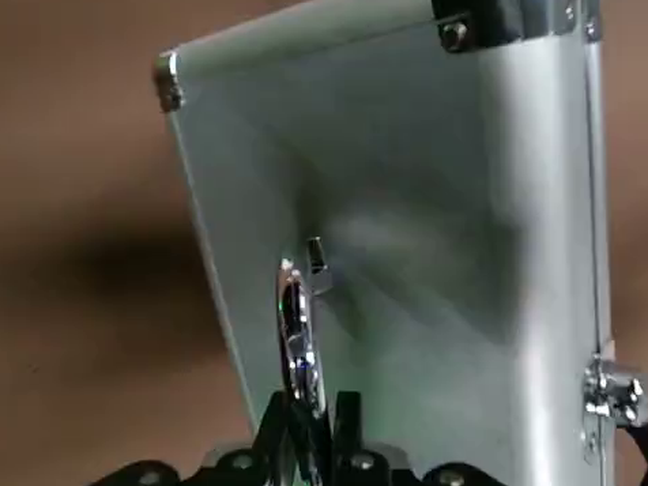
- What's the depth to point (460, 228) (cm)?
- ~13.8 cm.
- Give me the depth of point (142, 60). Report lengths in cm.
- ~35.0 cm.
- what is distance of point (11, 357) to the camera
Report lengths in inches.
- ~15.8 in.
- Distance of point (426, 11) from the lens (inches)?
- ~4.9 in.
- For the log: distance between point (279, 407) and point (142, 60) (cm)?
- ~28.8 cm.
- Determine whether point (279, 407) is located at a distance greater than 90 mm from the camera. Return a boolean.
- True
